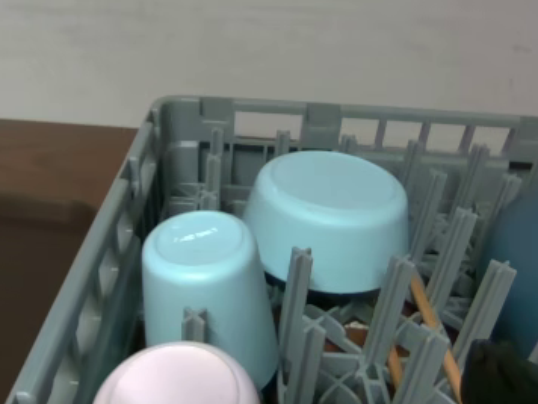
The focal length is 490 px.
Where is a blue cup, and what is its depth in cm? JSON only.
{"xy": [203, 264], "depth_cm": 22.4}
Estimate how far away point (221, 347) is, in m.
0.235
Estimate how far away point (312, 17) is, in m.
0.542
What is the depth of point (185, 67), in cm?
58.2
